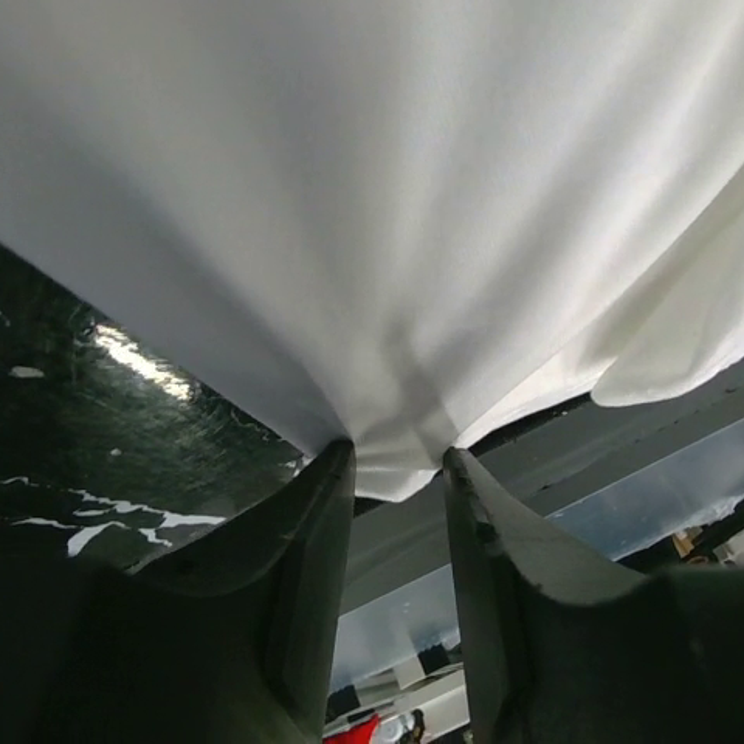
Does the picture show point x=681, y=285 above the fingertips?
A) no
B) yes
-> B)
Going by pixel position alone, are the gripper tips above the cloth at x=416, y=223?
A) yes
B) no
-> B)
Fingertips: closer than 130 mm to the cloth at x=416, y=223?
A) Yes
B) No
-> A)
